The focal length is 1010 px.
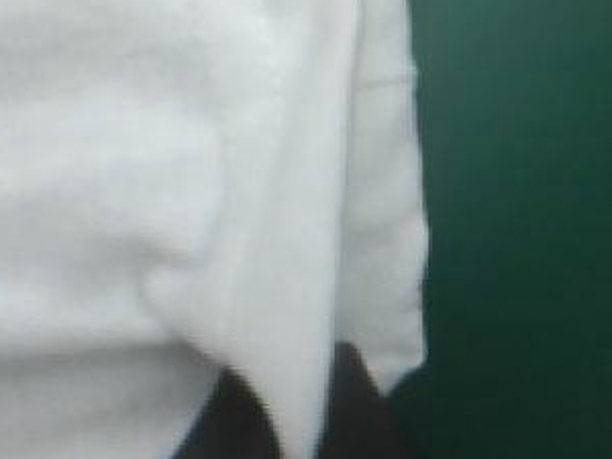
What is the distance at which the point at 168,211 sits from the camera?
0.344ft

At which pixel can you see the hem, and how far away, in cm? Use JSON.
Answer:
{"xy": [302, 388], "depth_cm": 10.4}

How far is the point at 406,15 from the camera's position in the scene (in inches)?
4.28

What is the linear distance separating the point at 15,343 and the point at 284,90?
38 millimetres

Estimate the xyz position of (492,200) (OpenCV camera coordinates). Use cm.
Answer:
(2.1, -0.3, 11.6)

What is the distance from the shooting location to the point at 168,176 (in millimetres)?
105

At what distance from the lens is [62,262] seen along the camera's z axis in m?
0.104

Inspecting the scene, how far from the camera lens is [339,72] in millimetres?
105

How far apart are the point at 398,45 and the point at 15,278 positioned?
0.047 metres

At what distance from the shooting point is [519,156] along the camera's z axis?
115 millimetres

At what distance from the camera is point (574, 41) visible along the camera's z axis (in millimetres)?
113

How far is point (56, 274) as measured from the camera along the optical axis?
0.104m

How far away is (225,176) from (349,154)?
1.4 cm

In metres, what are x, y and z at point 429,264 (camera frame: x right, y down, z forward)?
(0.014, 0.004, 0.117)
